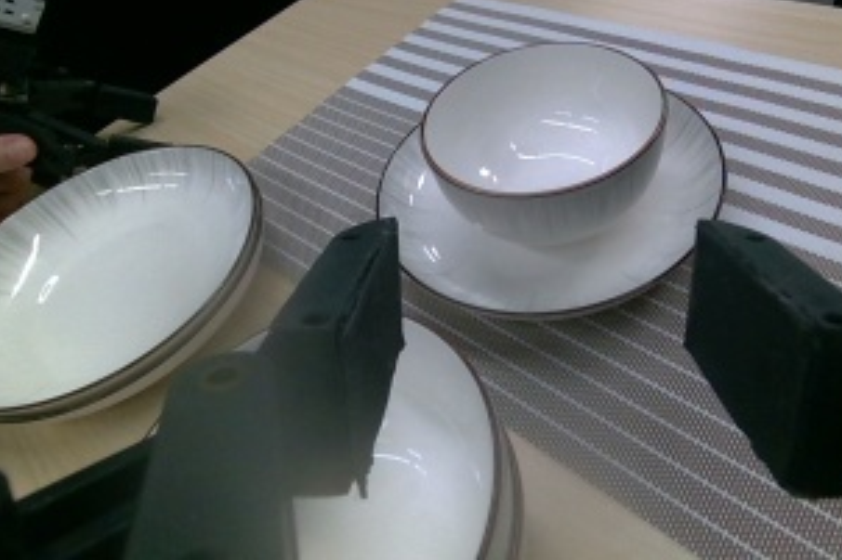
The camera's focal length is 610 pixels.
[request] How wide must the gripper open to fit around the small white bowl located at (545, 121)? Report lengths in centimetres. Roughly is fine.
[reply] 11
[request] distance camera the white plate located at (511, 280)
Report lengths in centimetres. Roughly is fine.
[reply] 30
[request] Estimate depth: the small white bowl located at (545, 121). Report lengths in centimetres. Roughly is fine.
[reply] 31
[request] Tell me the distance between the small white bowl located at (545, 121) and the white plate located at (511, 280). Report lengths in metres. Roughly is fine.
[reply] 0.08
